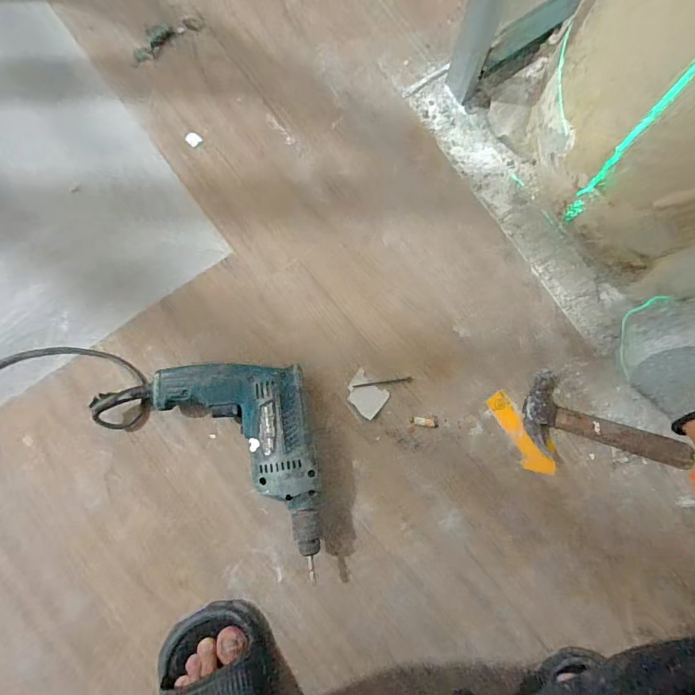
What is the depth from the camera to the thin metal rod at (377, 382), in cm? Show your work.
Edge pixels: (349, 385), (413, 379)
Actual size across the line of sight ≈ 8.0 cm
Size in pixels = √((413 - 349)² + (385 - 379)²) = 64 px
Focal length ≈ 450 px
Distance from the camera = focal length · actual size / size in pixels = 450 · 8.0 / 64 = 56.2 cm
